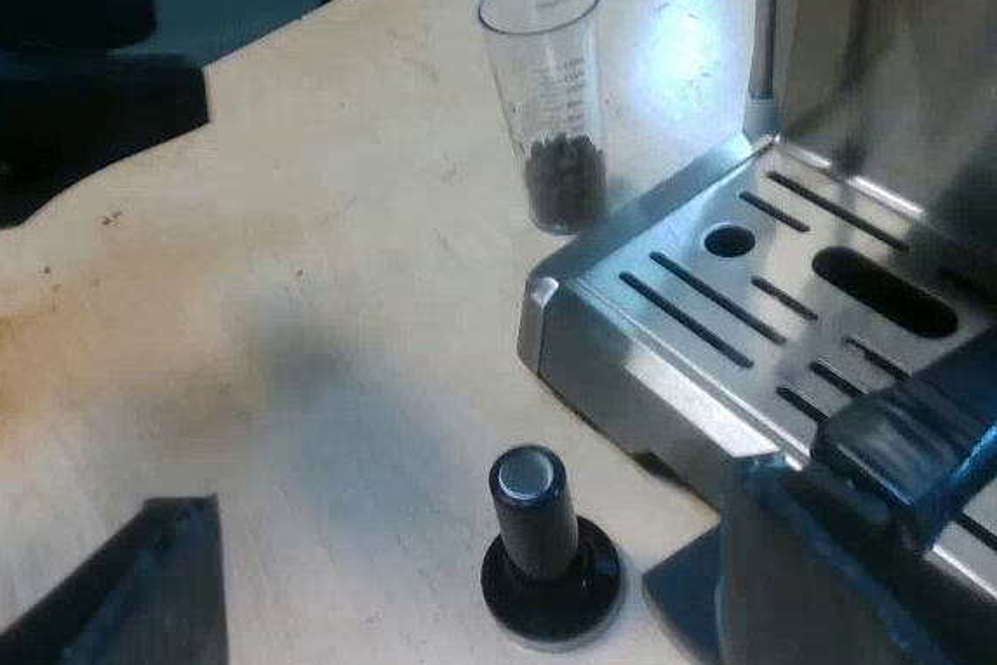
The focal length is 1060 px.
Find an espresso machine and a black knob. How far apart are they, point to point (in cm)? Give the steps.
Espresso machine: at (771, 328), depth ≈ 37.7 cm
Black knob: at (550, 568), depth ≈ 35.8 cm
Difference in the image plane ≈ 11.3 cm
Depth difference = 37.7 - 35.8 = 1.9 cm
Distance = √(difference in the image plane² + depth difference²) = √(11.3² + 1.9²) = 11.5 cm
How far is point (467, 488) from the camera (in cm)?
42.3
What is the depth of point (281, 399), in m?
0.477
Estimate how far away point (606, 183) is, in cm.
51.9
